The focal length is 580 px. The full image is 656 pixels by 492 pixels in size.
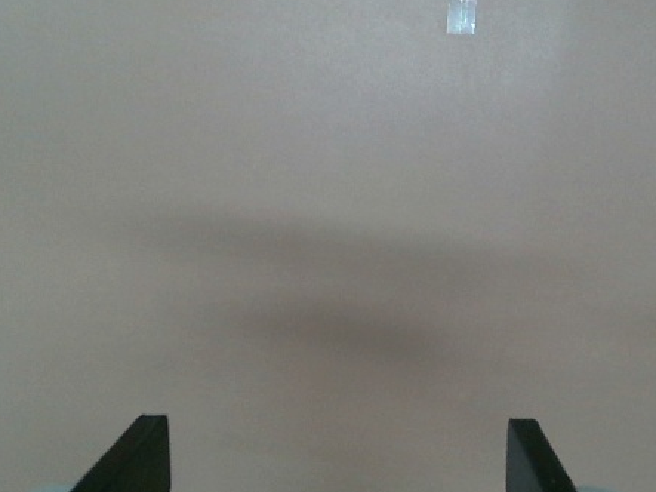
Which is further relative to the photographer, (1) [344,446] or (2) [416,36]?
(1) [344,446]

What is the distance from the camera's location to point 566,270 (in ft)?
1.686

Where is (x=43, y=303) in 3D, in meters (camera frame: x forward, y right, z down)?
(0.567, -0.267, 0.053)

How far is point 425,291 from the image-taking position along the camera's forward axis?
531 millimetres

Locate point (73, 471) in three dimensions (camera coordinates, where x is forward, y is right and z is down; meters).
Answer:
(0.609, -0.254, 0.225)

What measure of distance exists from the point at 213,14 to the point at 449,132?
0.744ft

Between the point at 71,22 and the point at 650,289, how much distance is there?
1.871ft

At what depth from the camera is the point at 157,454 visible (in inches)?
5.97

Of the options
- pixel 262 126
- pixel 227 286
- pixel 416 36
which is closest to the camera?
pixel 416 36

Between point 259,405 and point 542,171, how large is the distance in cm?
34.7

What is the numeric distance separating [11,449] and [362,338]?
0.370 metres

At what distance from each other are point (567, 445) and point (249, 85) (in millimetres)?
455

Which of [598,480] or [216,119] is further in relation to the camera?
[598,480]

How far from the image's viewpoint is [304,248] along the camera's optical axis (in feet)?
1.742

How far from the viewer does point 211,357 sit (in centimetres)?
56.5

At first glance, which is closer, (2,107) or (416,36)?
(416,36)

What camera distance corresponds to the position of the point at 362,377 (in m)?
0.557

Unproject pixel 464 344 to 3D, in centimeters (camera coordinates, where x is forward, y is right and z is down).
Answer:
(54.0, 12.9, 9.3)

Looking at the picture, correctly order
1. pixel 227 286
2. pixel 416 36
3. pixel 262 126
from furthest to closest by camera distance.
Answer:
pixel 227 286 > pixel 262 126 > pixel 416 36

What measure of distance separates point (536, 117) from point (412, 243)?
157 millimetres

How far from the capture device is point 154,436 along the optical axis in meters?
0.148

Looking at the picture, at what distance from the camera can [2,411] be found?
23.57 inches

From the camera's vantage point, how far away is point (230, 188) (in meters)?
0.524
